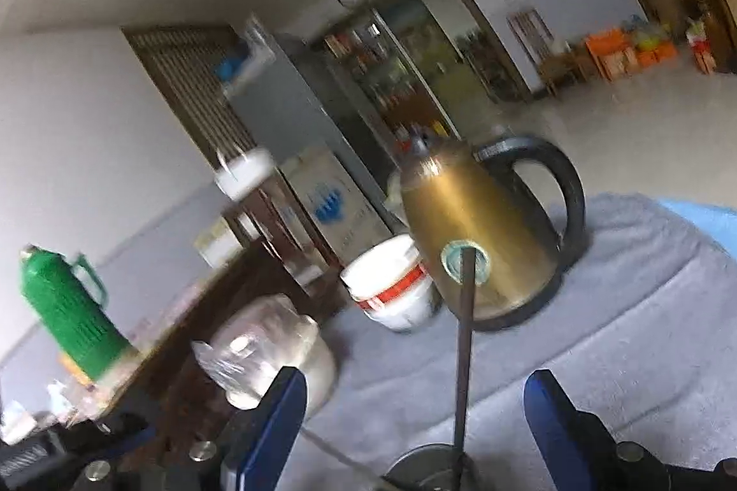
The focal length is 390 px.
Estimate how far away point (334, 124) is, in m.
2.719
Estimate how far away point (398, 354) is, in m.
0.537
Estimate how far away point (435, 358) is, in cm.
48.3
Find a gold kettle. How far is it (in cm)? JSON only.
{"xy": [462, 197], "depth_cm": 39.8}
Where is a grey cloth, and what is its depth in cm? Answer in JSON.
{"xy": [695, 361], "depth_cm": 25.8}
